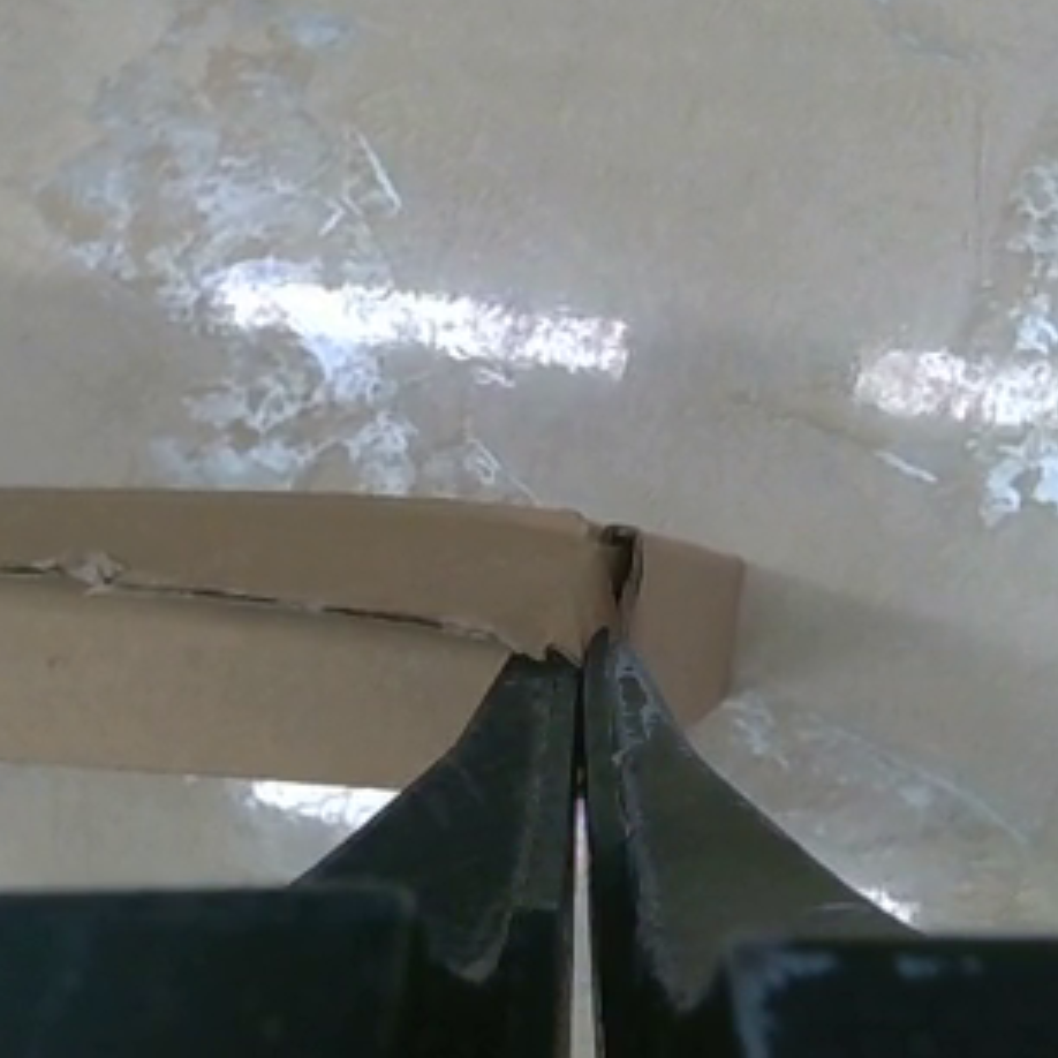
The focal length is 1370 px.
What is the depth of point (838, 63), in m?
0.280
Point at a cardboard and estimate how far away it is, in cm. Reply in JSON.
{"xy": [140, 630], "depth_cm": 16.1}
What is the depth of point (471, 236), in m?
0.301
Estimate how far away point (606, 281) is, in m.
0.292
